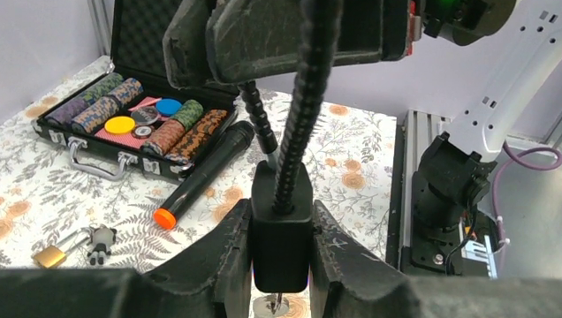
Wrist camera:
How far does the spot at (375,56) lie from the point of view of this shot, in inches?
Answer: Maybe 5.4 inches.
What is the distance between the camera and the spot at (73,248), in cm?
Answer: About 50.1 centimeters.
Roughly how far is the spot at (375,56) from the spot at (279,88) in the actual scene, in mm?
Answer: Around 736 millimeters.
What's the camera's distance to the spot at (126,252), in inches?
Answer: Roughly 19.9 inches.
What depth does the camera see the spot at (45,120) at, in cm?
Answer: I'd say 64.0 centimeters.
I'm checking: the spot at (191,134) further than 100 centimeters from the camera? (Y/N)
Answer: N
